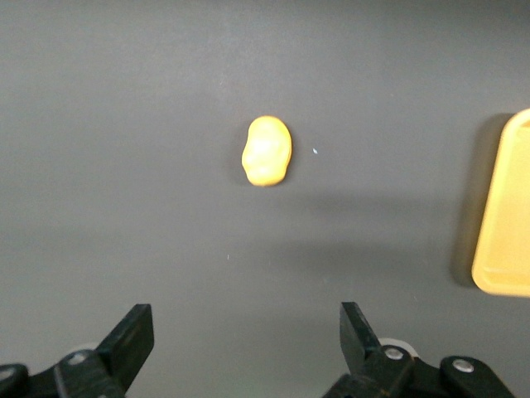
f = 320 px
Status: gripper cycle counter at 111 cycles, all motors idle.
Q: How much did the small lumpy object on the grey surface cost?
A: Can't tell from the photo.
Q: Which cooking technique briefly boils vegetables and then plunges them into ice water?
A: Blanching
Q: From this photo, how wide is the potato at x=267, y=150, in centimetres? Format: JSON
A: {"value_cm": 6}
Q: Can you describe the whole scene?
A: A plain grey surface fills most of the view, with a small, smooth yellow lump above the centre. Part of a yellow tray with rounded corners shows at the right edge. Two black gripper fingers with visible screws reach in from the bottom.
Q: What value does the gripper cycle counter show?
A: 111 cycles
Q: How big is the potato at x=267, y=150 along its longest side, in centimetres? Format: JSON
A: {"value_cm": 9}
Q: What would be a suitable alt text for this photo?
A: A small yellow lump and a partly visible yellow tray lie on a grey surface, with black gripper fingers in the foreground.
